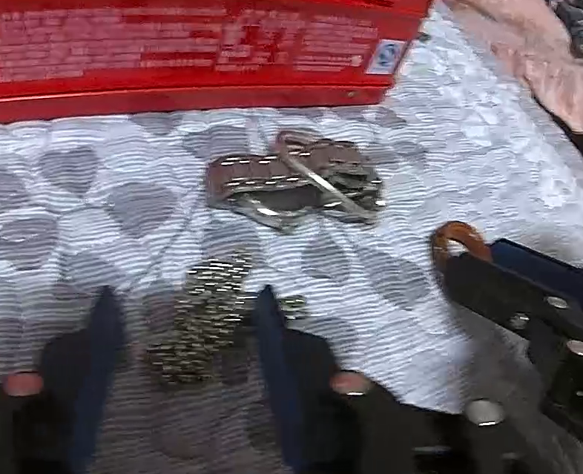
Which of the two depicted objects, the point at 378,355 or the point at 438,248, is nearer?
the point at 378,355

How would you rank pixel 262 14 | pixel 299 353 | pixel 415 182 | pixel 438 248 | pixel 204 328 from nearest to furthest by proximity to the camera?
pixel 299 353, pixel 204 328, pixel 262 14, pixel 438 248, pixel 415 182

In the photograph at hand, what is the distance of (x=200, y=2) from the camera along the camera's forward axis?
0.136 meters

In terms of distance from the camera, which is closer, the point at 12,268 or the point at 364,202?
the point at 12,268

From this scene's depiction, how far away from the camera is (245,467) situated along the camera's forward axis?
0.110 meters

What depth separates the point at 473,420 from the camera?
0.247 feet

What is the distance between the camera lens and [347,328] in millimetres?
146

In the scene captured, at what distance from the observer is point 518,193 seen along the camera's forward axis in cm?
22.6

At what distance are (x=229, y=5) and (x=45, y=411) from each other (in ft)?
0.446

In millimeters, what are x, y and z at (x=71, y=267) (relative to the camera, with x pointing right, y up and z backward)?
(-64, -10, -123)

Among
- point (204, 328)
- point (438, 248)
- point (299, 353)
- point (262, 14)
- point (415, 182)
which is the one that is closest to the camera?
point (299, 353)

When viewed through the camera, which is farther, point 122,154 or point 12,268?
point 122,154

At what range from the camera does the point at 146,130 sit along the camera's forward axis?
0.162 metres

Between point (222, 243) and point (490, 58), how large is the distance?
298 mm

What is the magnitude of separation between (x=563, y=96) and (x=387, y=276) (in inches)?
41.67

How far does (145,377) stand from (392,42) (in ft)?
0.558

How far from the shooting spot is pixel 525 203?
224 mm

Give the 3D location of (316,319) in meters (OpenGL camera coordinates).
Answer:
(0.008, -0.026, -0.144)

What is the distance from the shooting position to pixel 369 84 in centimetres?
21.0

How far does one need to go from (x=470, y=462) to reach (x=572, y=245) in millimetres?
200

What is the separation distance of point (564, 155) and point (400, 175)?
16.9 cm

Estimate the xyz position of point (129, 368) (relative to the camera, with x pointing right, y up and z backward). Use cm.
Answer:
(-4.2, -3.6, -11.4)

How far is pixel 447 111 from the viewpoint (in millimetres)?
247
